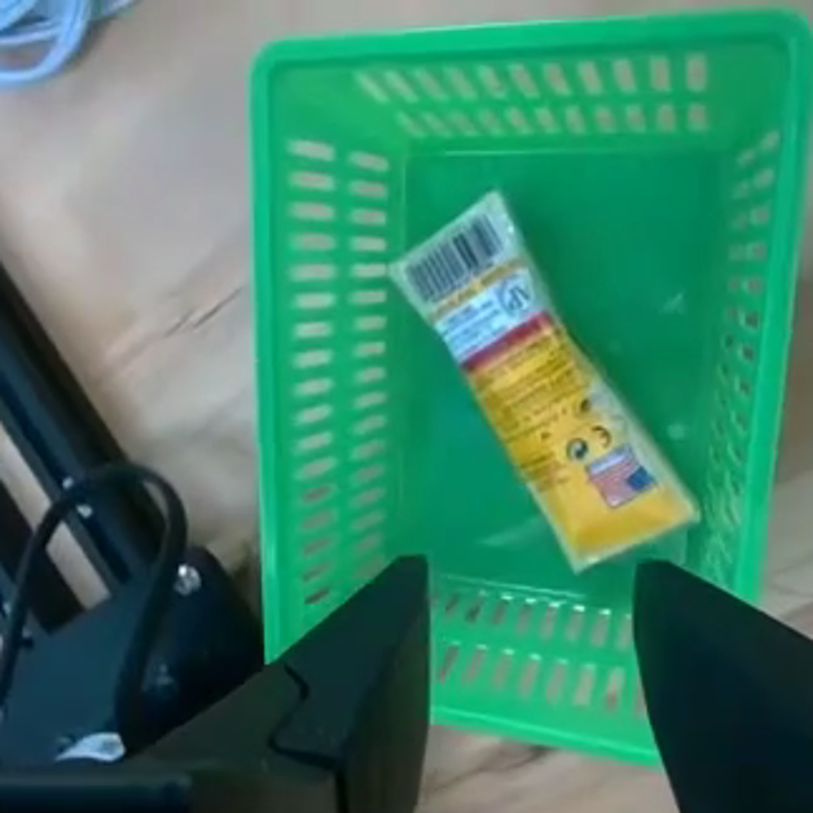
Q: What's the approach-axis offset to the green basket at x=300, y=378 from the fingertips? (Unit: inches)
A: About 3.8 inches.
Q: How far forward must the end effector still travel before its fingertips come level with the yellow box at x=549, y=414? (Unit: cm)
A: About 9.8 centimeters.
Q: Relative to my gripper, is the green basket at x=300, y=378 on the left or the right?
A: Left.
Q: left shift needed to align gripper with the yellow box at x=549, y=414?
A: No.
